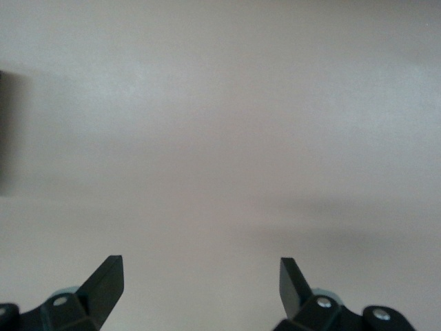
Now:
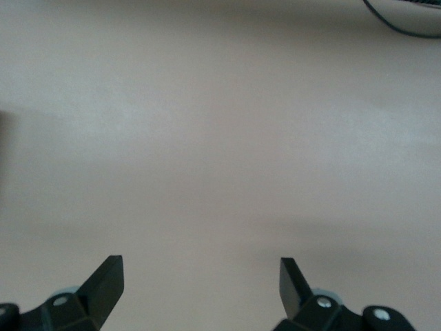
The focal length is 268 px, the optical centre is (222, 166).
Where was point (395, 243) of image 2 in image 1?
[423, 210]
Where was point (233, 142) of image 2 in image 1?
[252, 103]
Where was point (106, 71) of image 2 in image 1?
[117, 28]
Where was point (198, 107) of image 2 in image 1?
[214, 66]
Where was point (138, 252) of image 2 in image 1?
[155, 217]
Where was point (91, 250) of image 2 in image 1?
[109, 214]
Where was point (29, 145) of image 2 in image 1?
[43, 108]
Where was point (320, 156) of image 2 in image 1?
[345, 118]
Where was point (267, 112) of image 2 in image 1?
[289, 70]
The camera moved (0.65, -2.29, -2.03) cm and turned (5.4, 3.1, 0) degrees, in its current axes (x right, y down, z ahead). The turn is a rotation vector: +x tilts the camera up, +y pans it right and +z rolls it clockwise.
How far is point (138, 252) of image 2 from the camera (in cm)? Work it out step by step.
Match in image 1: (155, 217)
Lens distortion: small
With the camera's turn undone = (155, 217) rotated by (-5.4, -3.1, 0) degrees = (138, 245)
Shift in y = 245 - 252 = -7 px, too small to triangulate
Depth by eye ≈ 54.8 cm
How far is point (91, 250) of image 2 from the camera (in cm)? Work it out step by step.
Match in image 1: (109, 214)
Lens distortion: small
With the camera's turn undone = (109, 214) rotated by (-5.4, -3.1, 0) degrees = (89, 242)
Shift in y = 242 - 250 = -8 px, too small to triangulate
Depth by eye ≈ 54.4 cm
